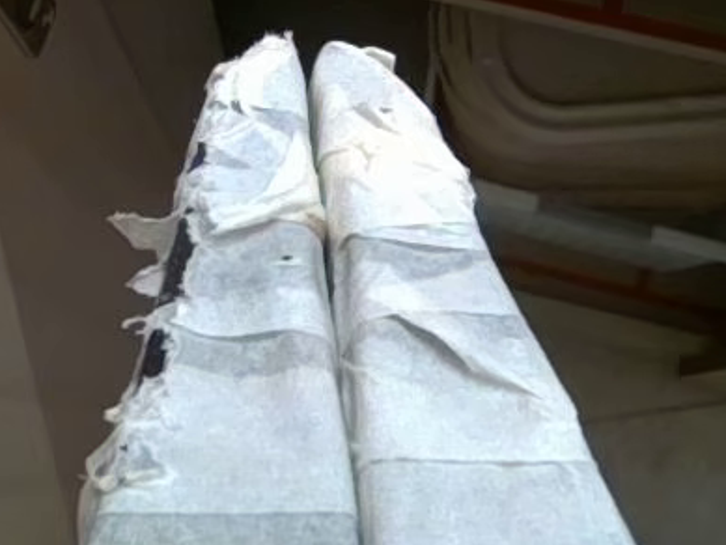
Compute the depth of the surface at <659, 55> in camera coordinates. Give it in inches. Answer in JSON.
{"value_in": 27.8}
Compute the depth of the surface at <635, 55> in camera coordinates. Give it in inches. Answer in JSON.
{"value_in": 27.9}
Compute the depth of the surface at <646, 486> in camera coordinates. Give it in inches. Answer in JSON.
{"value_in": 42.1}
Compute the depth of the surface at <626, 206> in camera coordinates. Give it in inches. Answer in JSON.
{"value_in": 34.7}
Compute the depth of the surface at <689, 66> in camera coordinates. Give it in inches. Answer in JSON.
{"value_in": 27.9}
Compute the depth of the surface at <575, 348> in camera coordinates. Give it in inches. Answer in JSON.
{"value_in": 42.6}
